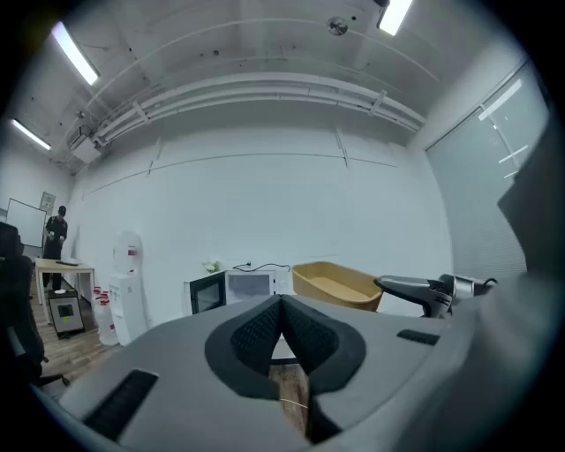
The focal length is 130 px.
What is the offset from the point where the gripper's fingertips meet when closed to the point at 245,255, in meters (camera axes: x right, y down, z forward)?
(-0.366, 0.230, 1.120)

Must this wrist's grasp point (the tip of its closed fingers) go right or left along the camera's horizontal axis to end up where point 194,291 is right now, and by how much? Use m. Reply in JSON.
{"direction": "left", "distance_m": 0.415}

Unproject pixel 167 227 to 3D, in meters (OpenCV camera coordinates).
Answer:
(-1.324, 0.015, 1.241)

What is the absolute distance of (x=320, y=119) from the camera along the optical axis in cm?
170.9

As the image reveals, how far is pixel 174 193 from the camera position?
1.328 m

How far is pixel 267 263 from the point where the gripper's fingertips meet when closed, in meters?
1.166

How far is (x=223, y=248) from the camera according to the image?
123.2 centimetres

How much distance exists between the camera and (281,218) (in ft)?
4.358

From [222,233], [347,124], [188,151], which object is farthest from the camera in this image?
[347,124]

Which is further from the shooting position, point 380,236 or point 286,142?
point 286,142

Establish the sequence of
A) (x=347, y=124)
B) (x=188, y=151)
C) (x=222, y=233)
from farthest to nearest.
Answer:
(x=347, y=124) → (x=188, y=151) → (x=222, y=233)

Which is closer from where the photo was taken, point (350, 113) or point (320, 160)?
point (320, 160)

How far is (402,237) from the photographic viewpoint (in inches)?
53.91

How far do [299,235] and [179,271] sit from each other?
4.312 feet

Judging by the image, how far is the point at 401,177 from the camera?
158.6cm

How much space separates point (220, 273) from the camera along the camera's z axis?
2.562 ft

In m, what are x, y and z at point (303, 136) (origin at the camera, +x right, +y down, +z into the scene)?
(0.269, -1.216, 1.596)

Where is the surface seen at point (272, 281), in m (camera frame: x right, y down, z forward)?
(-0.077, 0.385, 0.885)

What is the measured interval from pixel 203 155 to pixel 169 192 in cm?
63.3

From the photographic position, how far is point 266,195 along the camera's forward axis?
1.373 m

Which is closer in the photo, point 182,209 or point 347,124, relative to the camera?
point 182,209

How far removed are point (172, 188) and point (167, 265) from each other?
921mm

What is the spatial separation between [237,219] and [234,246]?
27.6 cm

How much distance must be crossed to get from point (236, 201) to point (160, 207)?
1.014m

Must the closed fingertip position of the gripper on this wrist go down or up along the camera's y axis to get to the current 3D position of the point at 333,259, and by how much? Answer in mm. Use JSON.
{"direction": "down", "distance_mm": 287}

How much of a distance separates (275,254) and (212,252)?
2.079 feet

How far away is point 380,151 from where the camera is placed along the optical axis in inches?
65.42
